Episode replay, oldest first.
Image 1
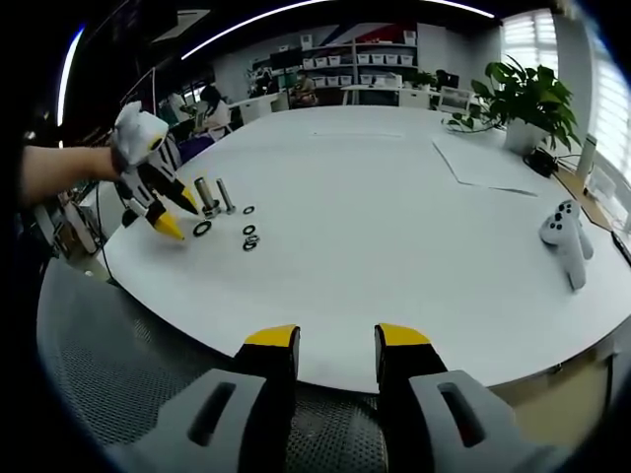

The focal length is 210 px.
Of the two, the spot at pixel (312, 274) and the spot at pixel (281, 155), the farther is the spot at pixel (281, 155).
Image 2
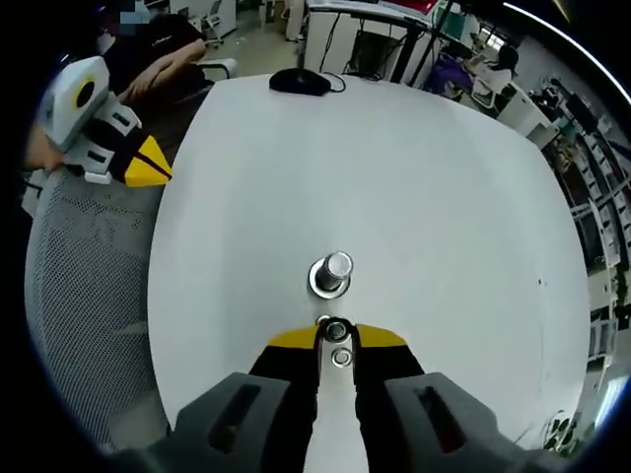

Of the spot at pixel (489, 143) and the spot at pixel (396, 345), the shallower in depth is the spot at pixel (396, 345).
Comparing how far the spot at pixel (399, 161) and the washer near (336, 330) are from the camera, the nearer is the washer near (336, 330).
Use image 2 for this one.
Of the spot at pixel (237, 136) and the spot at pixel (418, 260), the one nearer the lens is the spot at pixel (418, 260).
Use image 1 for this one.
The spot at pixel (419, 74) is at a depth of 2.251 m.
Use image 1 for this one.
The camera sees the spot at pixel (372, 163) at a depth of 0.379 m.
